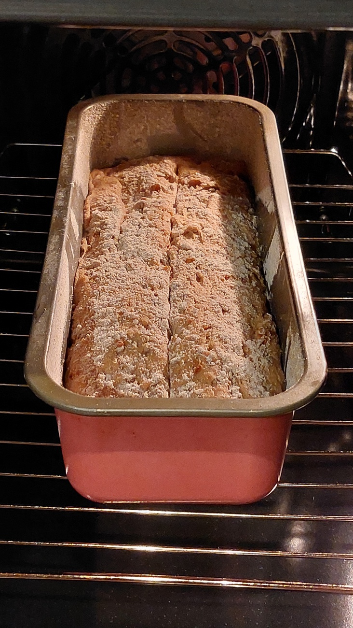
I'd like to know the width of the loaf pan at x=175, y=424. (in inches) Leave out the unit.
5.5

I'd like to know which is nearer the camera: the loaf pan at x=175, y=424 or the baked bread loaf at x=171, y=287.
loaf pan

Find the true width of the baked bread loaf at x=171, y=287. (in inches) Leave out the unit.
4.2

Next, the distance between the loaf pan at x=175, y=424 and the baked bread loaf at x=171, y=287. (in inches) Leave out the unit.
4.5

